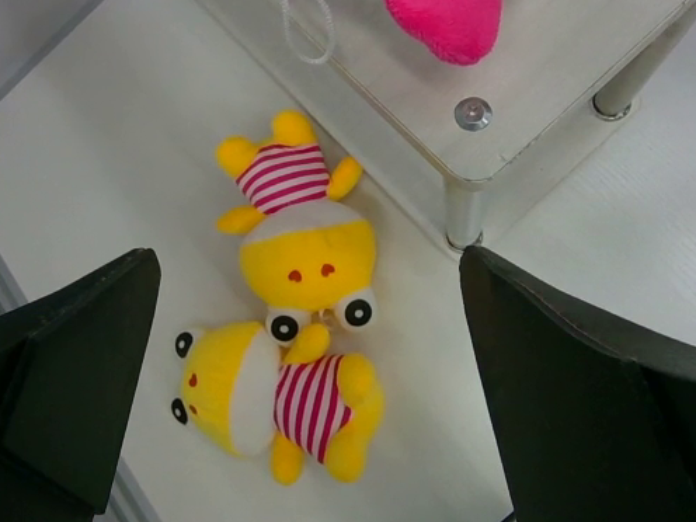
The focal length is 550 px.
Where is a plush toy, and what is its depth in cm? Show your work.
Location: (313, 402)
Endpoints: (276, 479), (279, 347)
Span in the image = √((279 − 276)² + (479 − 347)²) = 132 px
Physical span ≈ 10.6 cm
Distance from the camera = focal length × physical span ÷ span in the image = 550 × 10.6 ÷ 132 = 44.2 cm
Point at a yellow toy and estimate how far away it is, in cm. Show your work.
Location: (310, 250)
Endpoints: (274, 119), (313, 313)
Span in the image = √((313 − 274)² + (313 − 119)²) = 198 px
Physical span ≈ 18.1 cm
Distance from the camera = focal length × physical span ÷ span in the image = 550 × 18.1 ÷ 198 = 50.3 cm
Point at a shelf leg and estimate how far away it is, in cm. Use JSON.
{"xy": [466, 205], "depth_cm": 29.2}
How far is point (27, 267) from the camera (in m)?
0.628
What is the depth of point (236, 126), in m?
0.597
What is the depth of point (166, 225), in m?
0.593
